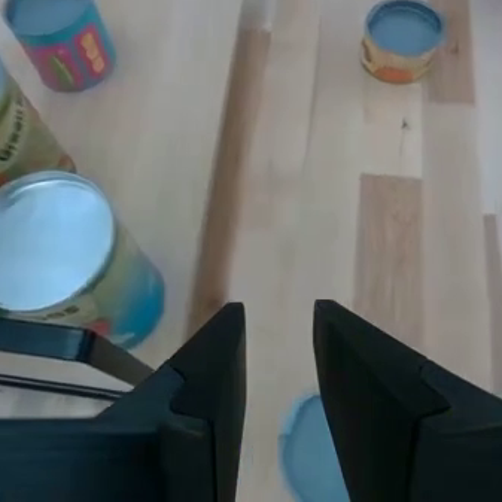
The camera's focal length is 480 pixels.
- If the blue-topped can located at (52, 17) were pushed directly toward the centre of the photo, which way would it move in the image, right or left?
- right
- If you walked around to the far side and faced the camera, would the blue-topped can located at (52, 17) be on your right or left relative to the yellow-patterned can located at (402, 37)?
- right
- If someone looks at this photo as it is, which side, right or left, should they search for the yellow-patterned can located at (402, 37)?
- right
